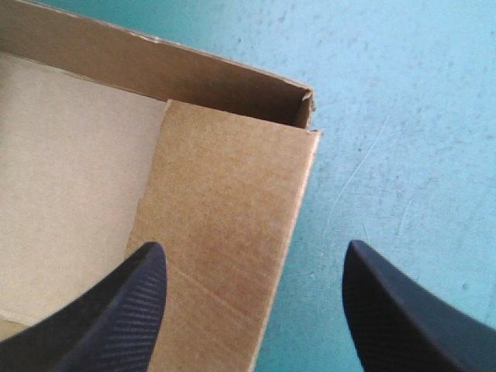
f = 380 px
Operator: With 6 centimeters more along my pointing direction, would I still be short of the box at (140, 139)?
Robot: Yes
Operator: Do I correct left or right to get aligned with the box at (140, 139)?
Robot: left
